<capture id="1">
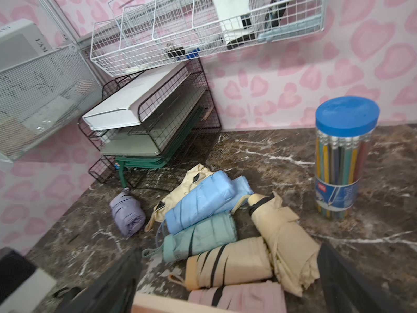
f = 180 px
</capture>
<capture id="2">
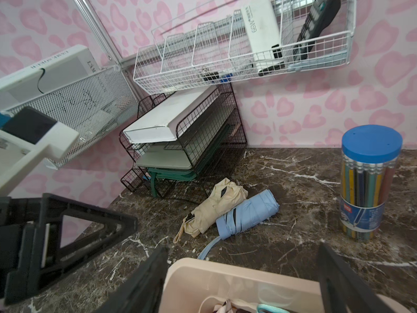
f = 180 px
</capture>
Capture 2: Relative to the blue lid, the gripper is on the left.
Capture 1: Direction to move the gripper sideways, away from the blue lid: left.
